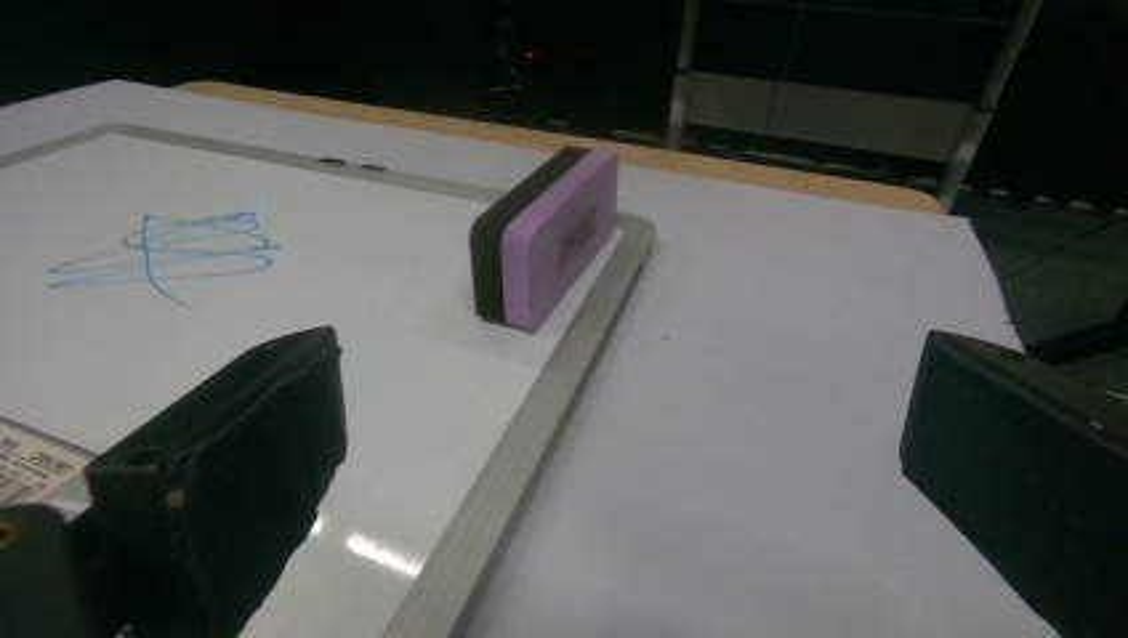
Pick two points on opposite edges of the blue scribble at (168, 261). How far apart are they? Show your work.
Actual size ≈ 10.7 cm
Edges: (59, 265), (269, 258)
Size in pixels = √((269 - 59)² + (265 - 258)²) = 210 px
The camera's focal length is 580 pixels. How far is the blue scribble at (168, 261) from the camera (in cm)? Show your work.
Distance = focal length · actual size / size in pixels = 580 · 10.7 / 210 = 29.6 cm
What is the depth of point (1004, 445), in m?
0.074
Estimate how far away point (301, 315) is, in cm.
26.7
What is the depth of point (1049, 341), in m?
1.128
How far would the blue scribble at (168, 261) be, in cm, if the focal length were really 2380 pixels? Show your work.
Distance = focal length · actual size / size in pixels = 2380 · 10.7 / 210 = 121.3 cm
